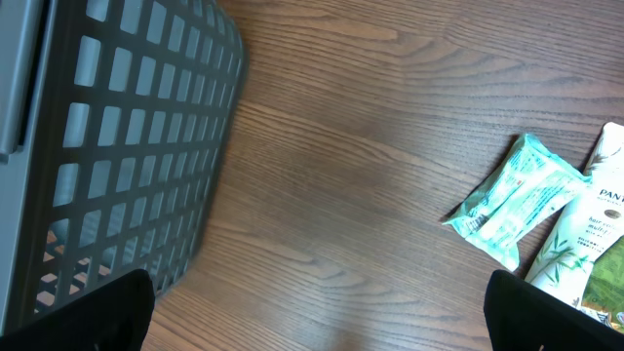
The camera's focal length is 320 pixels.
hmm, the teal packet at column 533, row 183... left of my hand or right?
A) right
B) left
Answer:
A
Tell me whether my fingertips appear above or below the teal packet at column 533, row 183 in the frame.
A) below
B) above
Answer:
A
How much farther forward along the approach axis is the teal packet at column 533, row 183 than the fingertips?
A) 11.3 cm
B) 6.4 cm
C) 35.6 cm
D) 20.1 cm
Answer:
D
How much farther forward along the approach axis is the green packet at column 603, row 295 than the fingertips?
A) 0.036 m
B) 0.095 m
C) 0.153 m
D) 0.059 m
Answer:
C
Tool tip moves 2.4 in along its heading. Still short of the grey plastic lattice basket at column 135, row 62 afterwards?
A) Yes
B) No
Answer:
A
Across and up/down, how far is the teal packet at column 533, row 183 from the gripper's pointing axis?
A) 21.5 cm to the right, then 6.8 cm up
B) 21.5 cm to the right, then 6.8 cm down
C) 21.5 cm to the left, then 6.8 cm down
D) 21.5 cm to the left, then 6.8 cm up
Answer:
B
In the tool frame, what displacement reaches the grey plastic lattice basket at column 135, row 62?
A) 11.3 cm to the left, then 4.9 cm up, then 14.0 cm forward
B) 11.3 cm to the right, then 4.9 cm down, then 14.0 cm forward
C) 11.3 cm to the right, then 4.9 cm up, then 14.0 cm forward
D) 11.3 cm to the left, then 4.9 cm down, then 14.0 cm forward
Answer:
A
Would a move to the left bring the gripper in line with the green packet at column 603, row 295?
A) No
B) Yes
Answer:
A
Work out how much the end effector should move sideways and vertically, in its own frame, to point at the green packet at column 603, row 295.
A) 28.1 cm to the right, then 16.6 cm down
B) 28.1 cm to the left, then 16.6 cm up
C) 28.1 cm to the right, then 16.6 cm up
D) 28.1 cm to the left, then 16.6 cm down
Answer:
A
